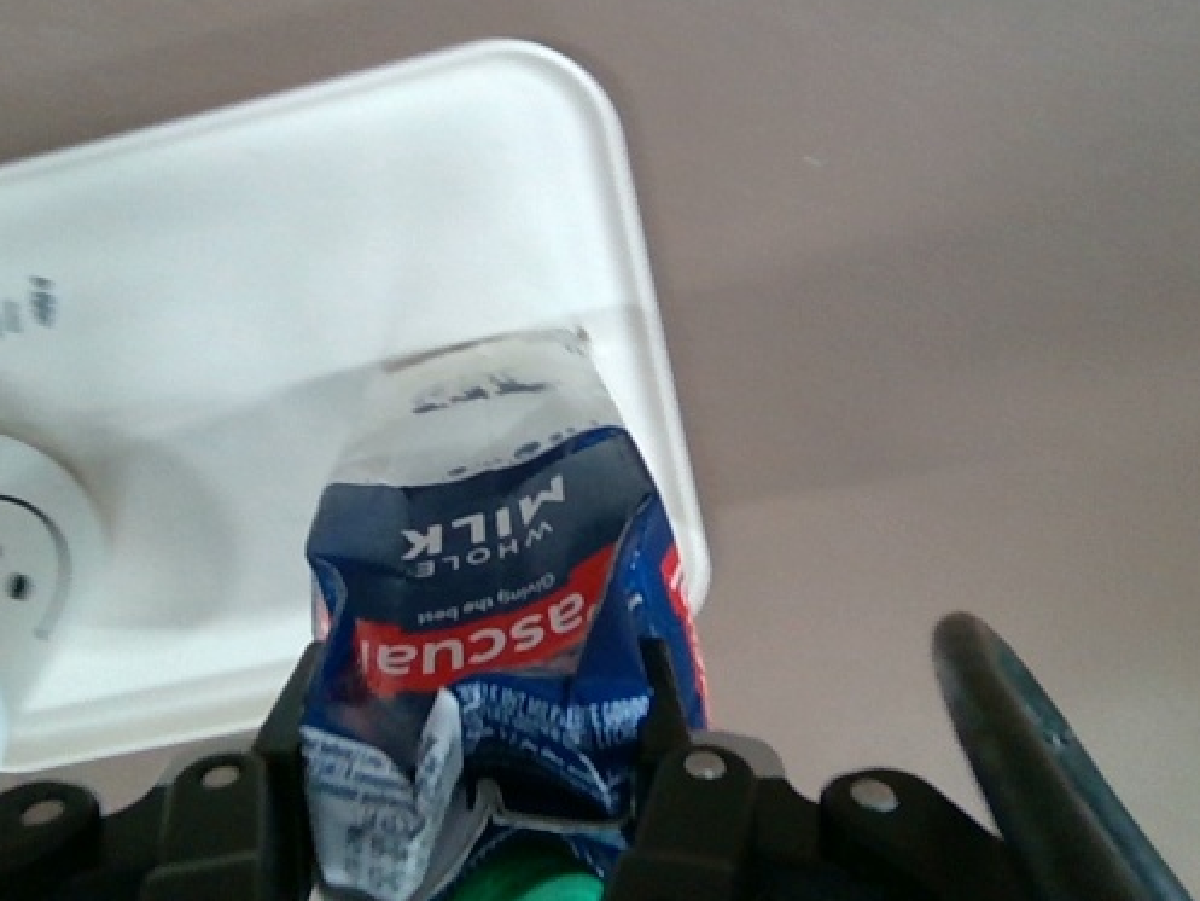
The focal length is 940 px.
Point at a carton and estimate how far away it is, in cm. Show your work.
Location: (493, 571)
Endpoints: (322, 652), (681, 589)
Span in the image = √((681 − 322)² + (652 − 589)²) = 364 px
True span ≈ 5.9 cm
Depth = focal length × true span / span in the image = 940 × 5.9 / 364 = 15.2 cm
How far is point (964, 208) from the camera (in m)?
0.300
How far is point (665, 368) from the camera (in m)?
0.315
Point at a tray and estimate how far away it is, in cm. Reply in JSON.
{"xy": [252, 245], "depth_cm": 29.5}
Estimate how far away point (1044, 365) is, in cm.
32.0
